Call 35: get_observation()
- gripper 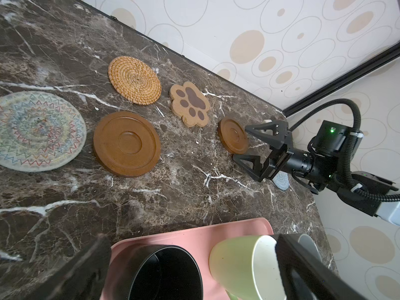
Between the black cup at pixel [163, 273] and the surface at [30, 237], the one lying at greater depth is the black cup at pixel [163, 273].
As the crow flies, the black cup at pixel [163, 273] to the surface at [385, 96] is 854 millimetres.
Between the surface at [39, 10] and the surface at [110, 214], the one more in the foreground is the surface at [110, 214].
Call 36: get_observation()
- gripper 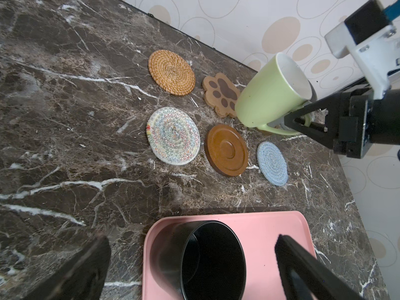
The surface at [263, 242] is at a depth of 333 millimetres.
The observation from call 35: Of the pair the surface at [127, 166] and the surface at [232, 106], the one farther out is the surface at [232, 106].
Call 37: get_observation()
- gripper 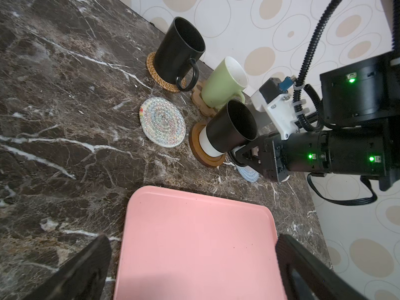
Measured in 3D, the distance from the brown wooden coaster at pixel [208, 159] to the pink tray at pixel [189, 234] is 151 millimetres.
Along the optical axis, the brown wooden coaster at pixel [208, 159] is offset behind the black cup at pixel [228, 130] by 68 millimetres.
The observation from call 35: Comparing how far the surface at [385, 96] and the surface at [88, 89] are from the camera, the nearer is the surface at [88, 89].
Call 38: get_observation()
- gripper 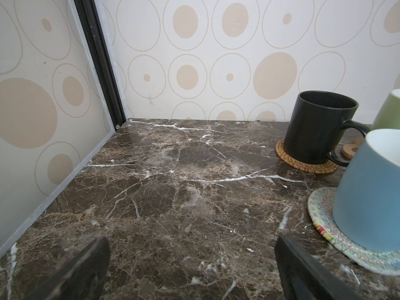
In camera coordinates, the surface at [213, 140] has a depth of 380 millimetres.
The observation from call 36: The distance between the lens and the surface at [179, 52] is 395 millimetres.
